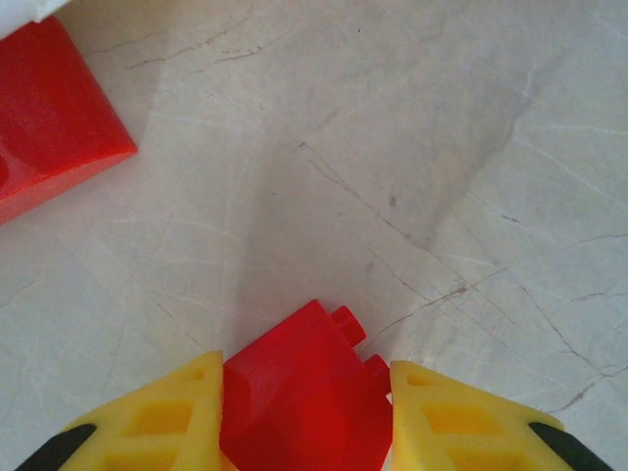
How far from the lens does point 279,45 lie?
0.292ft

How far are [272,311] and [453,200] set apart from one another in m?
0.055

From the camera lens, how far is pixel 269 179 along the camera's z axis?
0.093 m

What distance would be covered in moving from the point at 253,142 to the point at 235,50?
2.1 centimetres

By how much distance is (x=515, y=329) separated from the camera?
0.109 m

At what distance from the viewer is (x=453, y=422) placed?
0.226 ft

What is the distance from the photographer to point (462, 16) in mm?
95

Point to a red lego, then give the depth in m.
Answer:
(304, 340), 0.088 m

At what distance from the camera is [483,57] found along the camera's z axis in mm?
97

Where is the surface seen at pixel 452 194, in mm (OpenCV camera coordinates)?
(38, -11, 101)

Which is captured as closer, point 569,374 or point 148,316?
point 148,316

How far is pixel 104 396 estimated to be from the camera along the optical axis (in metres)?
0.093

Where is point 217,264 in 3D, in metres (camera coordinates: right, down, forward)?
(-0.022, 0.007, 0.093)

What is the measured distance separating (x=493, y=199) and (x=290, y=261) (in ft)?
0.186

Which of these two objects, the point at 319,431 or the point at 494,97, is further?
the point at 494,97

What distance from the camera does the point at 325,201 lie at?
9.6 centimetres

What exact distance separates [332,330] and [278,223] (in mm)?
28
